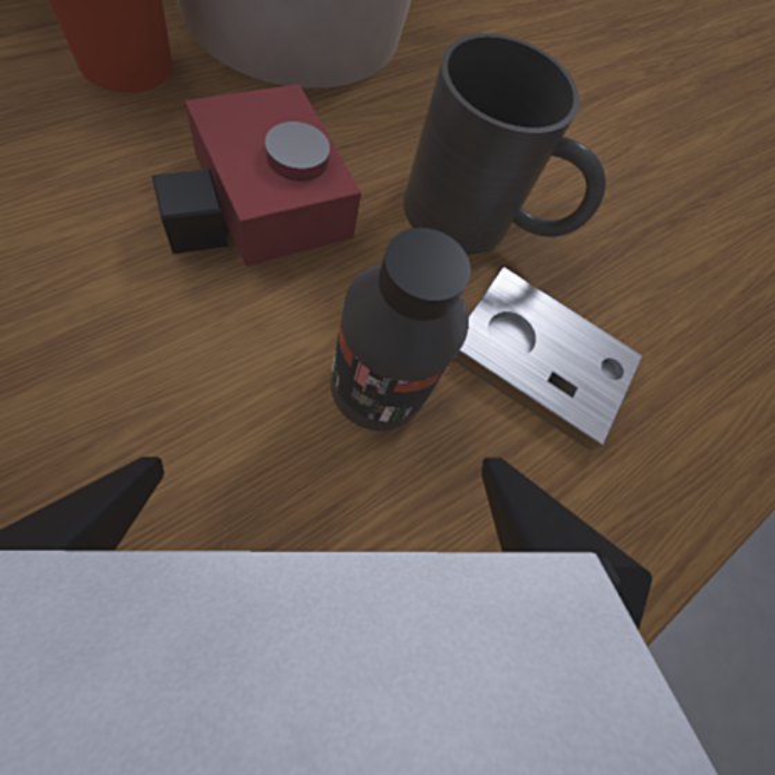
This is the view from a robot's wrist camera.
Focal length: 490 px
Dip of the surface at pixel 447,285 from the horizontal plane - 0 degrees
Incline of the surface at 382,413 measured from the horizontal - 90 degrees
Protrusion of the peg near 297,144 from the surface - 0.009 m
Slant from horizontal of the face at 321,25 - 86 degrees
